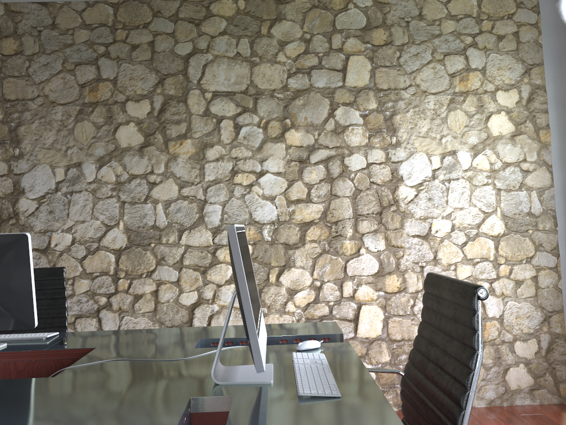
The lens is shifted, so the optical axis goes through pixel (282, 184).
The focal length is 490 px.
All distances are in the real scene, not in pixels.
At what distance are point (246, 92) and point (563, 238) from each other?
2346mm

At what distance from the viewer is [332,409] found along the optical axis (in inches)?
49.5

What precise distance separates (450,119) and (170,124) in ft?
6.19

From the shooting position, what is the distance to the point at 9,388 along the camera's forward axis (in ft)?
5.00

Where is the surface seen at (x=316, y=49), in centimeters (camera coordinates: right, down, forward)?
(23, -93, 334)

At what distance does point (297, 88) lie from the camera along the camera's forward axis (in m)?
3.32

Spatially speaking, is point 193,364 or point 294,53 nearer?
point 193,364

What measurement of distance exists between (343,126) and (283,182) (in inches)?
21.9

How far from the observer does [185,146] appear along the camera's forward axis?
10.7ft

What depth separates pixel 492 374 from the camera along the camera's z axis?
318 centimetres

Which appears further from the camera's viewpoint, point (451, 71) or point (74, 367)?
point (451, 71)

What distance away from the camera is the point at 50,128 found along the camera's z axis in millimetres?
3253

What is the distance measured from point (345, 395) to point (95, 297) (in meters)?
2.29

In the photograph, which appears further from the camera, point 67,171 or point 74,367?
point 67,171

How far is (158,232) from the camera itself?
322cm

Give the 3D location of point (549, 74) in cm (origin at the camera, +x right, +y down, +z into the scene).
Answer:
(184, -76, 338)

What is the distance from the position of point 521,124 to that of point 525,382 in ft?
5.58

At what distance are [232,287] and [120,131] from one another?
1.27 metres

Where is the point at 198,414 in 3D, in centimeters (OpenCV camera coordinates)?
(-24, 65, 139)

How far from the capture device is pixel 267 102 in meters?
3.30

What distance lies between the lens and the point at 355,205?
326cm
